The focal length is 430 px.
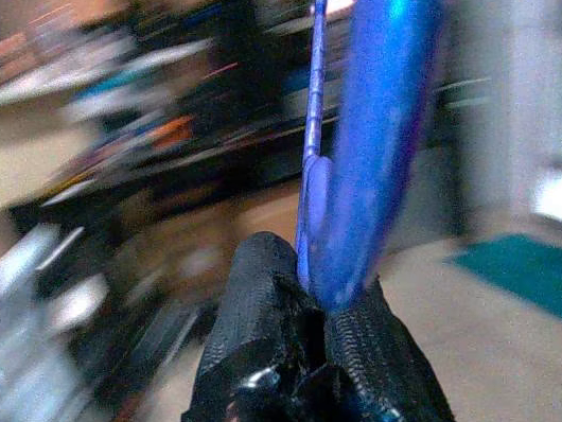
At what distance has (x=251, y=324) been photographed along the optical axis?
2.57 inches

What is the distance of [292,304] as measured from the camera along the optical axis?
6.9 centimetres

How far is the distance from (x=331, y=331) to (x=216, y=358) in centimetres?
1.8

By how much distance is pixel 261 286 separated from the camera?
0.073 metres

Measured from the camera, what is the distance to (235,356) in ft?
0.202

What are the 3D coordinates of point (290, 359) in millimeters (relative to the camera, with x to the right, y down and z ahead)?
(1, 22, 61)

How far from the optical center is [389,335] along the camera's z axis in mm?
66

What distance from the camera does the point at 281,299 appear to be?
7.0 centimetres

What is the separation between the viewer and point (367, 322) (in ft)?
0.216

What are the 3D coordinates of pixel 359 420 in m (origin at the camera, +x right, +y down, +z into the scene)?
(0.011, 0.028, 0.057)

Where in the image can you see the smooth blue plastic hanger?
(376,128)

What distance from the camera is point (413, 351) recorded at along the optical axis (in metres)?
0.068
